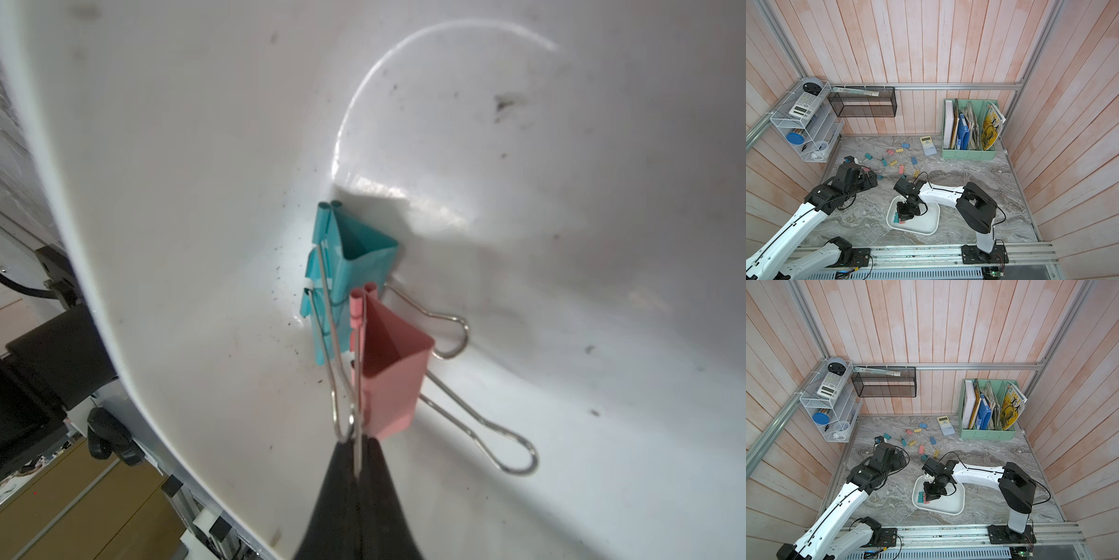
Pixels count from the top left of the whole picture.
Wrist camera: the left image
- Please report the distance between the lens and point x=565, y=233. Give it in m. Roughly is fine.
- 0.07 meters
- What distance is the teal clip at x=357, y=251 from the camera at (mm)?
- 90 millimeters
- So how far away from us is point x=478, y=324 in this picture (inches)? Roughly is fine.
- 4 inches
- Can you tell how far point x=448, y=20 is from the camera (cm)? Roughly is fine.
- 6 centimeters
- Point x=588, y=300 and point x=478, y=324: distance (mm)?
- 29 millimeters
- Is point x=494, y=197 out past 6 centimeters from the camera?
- Yes
